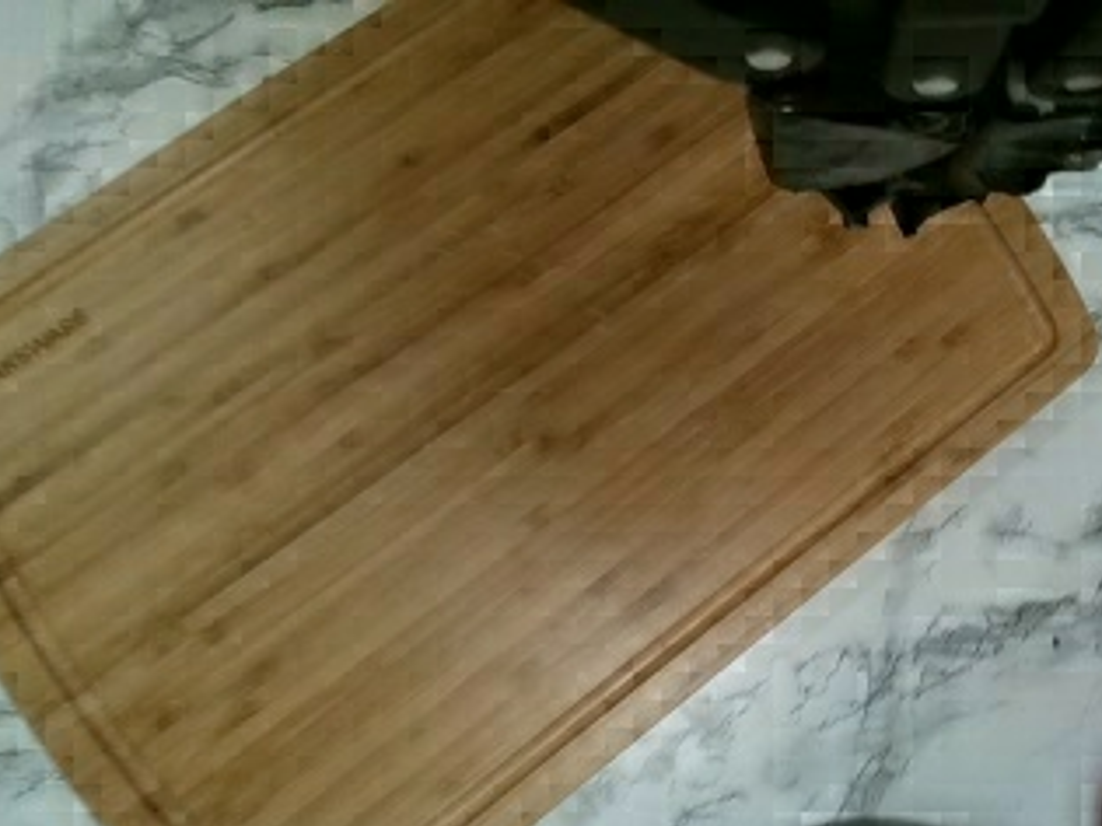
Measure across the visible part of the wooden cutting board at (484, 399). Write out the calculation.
Actual span ≈ 29.3 cm
Opposite edges: (276, 81), (681, 699)
Span in pixels = √((681 − 276)² + (699 − 81)²) = 739 px
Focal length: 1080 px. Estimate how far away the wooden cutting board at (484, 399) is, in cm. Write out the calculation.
Distance from the camera = focal length × actual span / span in pixels = 1080 × 29.3 / 739 = 42.8 cm
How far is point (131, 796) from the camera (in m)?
0.388
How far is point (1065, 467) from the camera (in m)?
0.437
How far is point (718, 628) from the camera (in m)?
0.410
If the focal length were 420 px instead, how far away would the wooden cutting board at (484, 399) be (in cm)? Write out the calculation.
Distance from the camera = focal length × actual span / span in pixels = 420 × 29.3 / 739 = 16.7 cm
